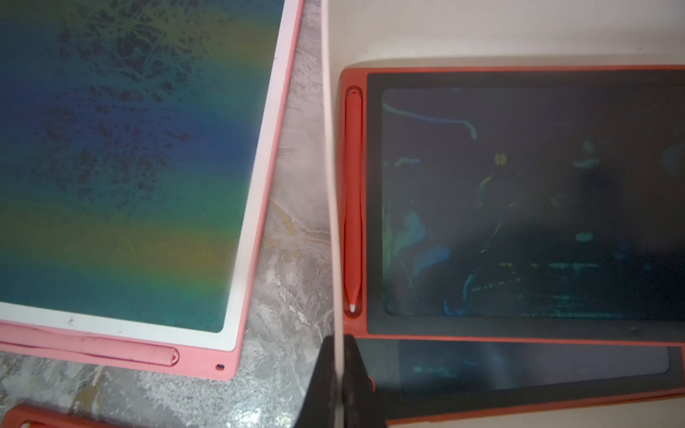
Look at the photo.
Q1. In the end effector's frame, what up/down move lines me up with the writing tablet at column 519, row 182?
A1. 1.5 in up.

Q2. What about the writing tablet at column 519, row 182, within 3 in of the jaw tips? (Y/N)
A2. N.

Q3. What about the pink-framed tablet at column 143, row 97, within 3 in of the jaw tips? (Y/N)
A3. N.

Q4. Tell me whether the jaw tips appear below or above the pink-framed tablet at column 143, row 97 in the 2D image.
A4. Below.

